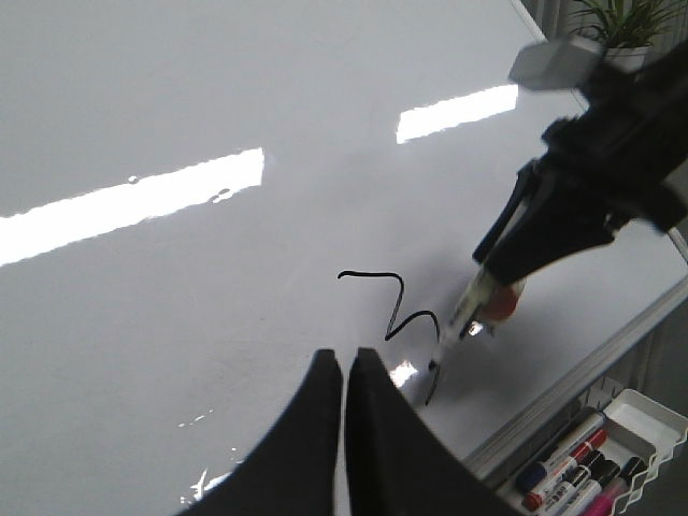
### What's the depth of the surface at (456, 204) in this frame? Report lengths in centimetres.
47.8 centimetres

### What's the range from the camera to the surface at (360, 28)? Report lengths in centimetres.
51.0 centimetres

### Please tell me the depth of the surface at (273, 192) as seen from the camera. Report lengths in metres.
0.393 metres

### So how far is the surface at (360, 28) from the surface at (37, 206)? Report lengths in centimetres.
33.2 centimetres

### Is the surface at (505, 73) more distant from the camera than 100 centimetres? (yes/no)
No

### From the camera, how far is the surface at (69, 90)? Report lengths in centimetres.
35.2 centimetres

